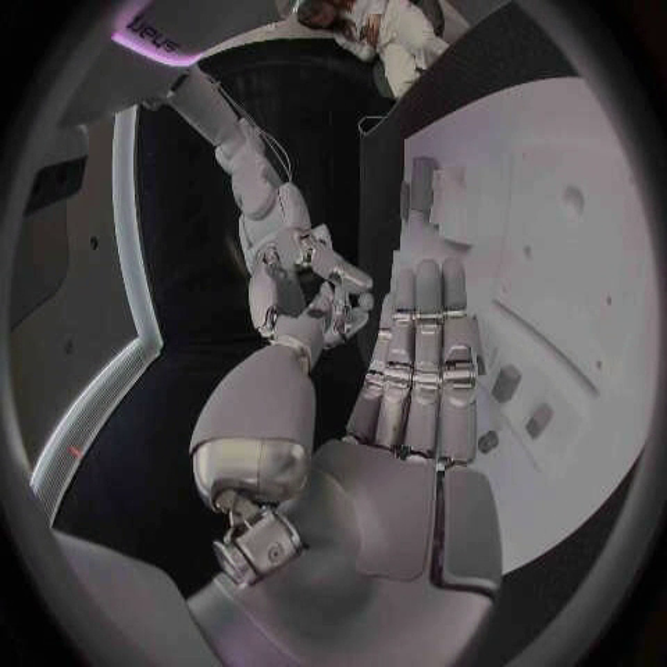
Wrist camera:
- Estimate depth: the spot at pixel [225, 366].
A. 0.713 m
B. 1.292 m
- B.
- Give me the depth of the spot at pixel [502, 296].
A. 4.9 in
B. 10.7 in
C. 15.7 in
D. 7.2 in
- A.
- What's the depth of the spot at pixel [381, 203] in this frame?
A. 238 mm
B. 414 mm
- B.
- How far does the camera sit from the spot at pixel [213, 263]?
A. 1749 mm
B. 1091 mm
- B.
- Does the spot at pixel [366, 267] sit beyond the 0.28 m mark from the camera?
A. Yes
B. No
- A.
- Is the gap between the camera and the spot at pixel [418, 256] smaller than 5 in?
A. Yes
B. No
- B.
